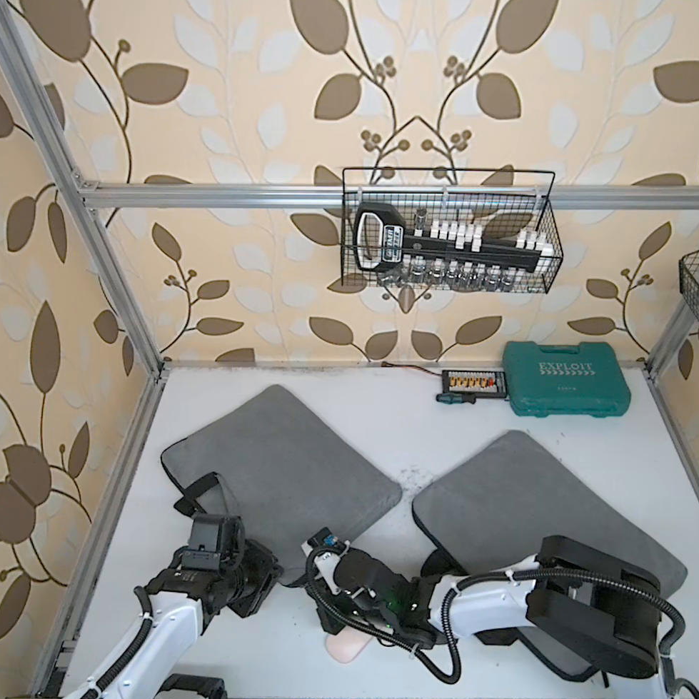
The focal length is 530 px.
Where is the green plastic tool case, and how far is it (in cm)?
(587, 380), 114.3 cm
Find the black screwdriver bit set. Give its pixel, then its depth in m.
(458, 386), 1.173 m
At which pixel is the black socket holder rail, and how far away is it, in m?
(381, 243), 0.868 m
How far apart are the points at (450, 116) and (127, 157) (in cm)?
55.2
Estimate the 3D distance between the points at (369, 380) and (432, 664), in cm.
69.8
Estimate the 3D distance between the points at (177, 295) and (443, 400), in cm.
61.6
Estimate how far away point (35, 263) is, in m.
0.845
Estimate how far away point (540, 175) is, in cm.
91.7
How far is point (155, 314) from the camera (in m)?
1.164
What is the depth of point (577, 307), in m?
1.137
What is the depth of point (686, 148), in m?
0.884
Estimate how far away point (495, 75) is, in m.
0.804
